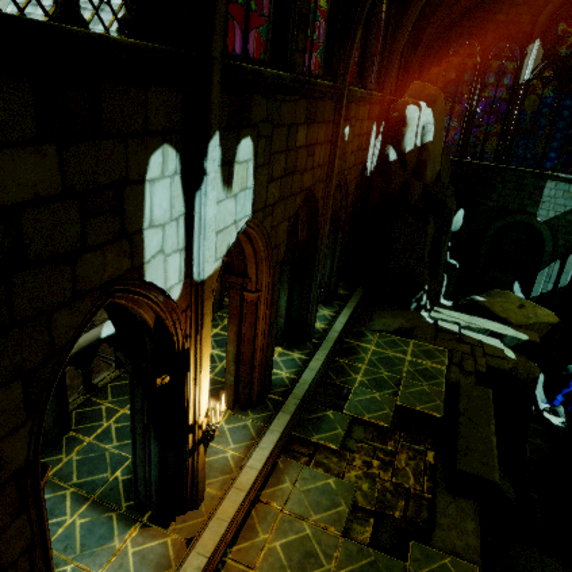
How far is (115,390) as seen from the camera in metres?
10.3

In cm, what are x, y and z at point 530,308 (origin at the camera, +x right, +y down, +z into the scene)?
(962, 86, 1656)

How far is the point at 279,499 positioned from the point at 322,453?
157 cm

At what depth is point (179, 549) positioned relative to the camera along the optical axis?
7.11m

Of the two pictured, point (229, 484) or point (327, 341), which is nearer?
point (229, 484)

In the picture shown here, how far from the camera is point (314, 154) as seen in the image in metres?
9.44

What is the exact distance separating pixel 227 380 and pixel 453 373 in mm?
6887

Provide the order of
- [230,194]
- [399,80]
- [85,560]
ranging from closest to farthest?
[230,194] < [85,560] < [399,80]

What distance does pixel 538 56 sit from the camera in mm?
22189

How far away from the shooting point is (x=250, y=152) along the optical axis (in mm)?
6560

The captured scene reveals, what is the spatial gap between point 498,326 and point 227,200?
12660 millimetres

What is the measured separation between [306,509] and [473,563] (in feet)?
9.83

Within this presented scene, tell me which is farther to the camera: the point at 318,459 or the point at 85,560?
the point at 318,459

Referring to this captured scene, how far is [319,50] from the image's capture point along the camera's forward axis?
30.0 ft

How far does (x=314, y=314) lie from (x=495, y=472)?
5790mm

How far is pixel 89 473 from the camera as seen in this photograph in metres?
8.22

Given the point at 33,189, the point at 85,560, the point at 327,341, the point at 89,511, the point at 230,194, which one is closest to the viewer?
the point at 33,189

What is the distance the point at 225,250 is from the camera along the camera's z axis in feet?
21.6

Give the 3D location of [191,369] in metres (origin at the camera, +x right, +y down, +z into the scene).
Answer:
(-1.36, 1.20, 6.48)

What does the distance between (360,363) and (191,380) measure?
7.08 metres

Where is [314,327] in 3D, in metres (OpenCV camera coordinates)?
(0.87, 1.19, 12.80)

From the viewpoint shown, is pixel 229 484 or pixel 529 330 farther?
pixel 529 330

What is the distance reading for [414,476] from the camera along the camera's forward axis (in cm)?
928
